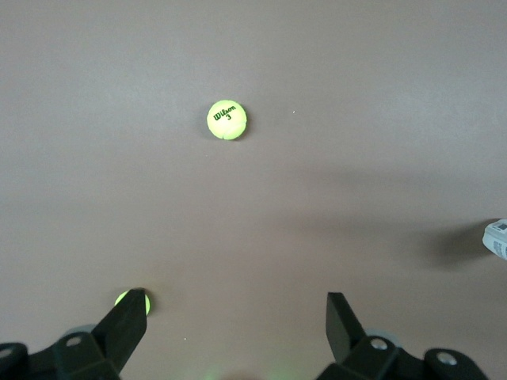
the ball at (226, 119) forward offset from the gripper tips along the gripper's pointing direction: 366 millimeters
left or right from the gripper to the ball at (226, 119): left
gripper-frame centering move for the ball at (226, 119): left: 40 millimeters, up: 155 millimeters
